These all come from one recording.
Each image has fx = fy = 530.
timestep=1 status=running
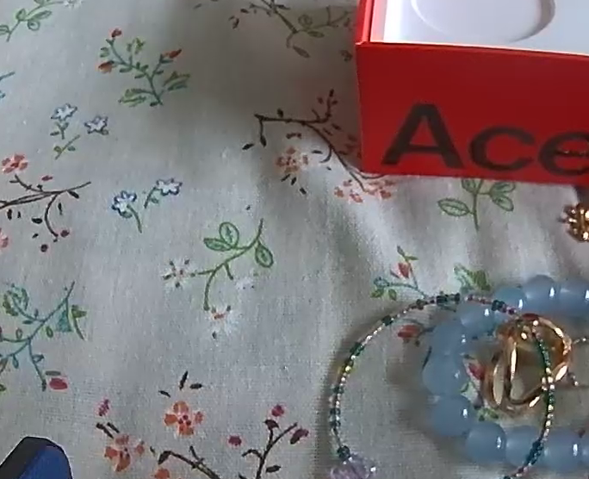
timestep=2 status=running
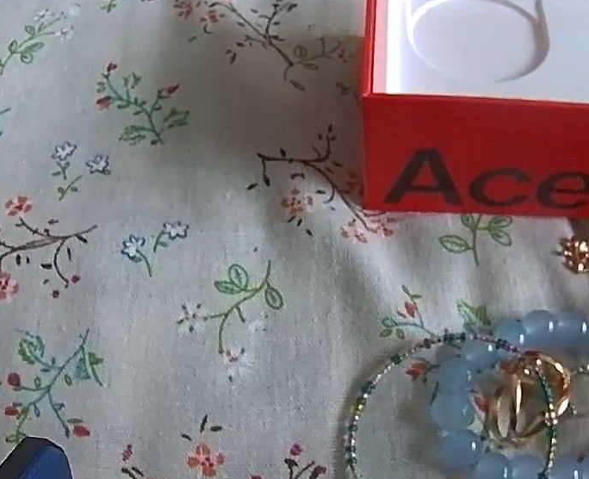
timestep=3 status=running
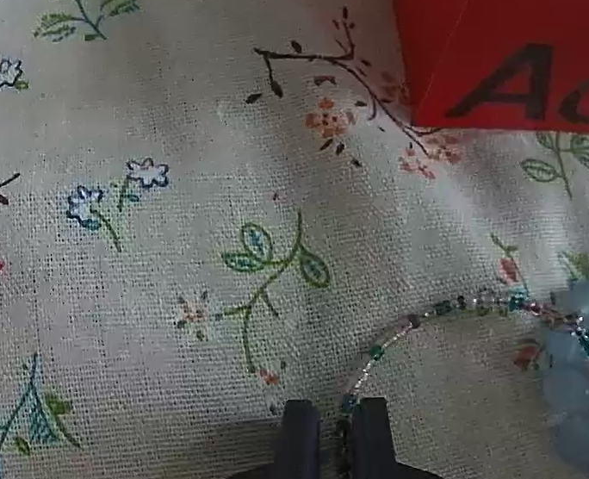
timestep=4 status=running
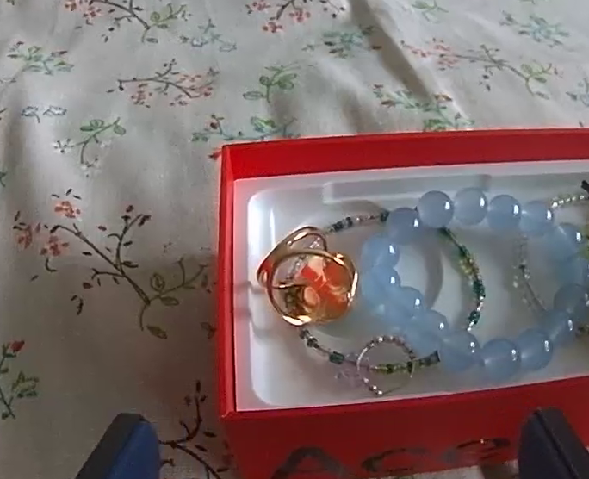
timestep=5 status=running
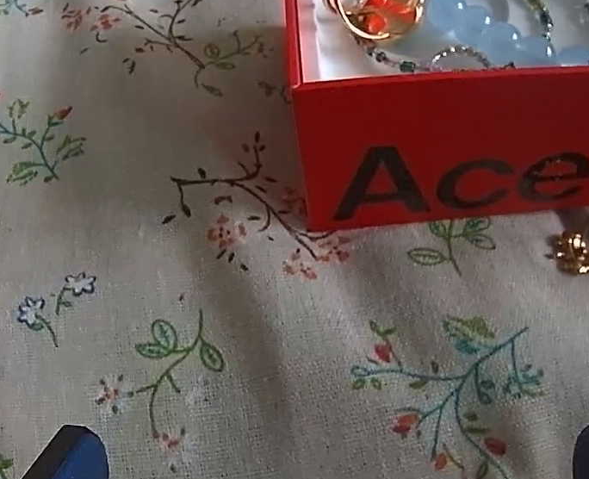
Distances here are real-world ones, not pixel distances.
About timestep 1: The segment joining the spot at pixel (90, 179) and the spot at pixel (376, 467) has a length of 0.135 metres.
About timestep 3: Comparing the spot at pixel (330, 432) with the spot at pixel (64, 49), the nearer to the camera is the spot at pixel (330, 432).
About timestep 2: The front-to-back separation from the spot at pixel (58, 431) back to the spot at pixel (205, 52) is 0.081 metres.
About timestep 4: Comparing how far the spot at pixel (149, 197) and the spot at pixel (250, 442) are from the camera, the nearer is the spot at pixel (250, 442).
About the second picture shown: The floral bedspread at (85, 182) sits 0.227 metres from the camera.
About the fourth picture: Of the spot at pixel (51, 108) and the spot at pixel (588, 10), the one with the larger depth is the spot at pixel (588, 10).
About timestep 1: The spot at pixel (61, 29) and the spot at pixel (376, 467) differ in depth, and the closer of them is the spot at pixel (376, 467).
